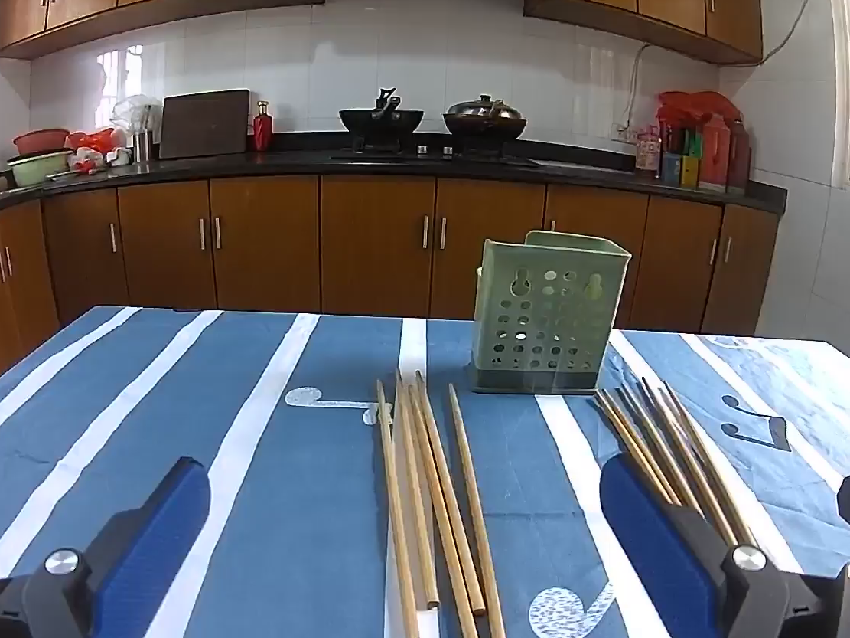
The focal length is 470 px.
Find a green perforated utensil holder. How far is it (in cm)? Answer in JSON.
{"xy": [546, 328], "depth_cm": 41.2}
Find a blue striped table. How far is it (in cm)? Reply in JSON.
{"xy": [179, 445], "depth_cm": 33.3}
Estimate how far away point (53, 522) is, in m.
0.233
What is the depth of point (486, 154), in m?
1.688
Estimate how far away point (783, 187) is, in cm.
152.0
